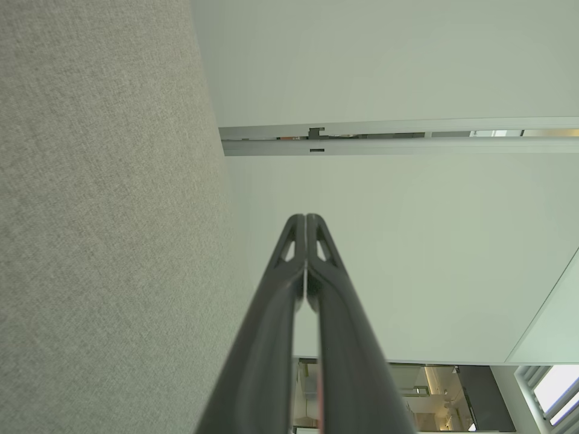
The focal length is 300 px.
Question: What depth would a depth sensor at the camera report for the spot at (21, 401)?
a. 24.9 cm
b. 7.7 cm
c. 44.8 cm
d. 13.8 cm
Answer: d

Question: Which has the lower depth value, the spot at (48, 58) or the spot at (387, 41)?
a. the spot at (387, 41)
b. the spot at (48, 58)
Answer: b

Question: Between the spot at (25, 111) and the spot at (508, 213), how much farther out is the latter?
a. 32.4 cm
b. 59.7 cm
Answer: b

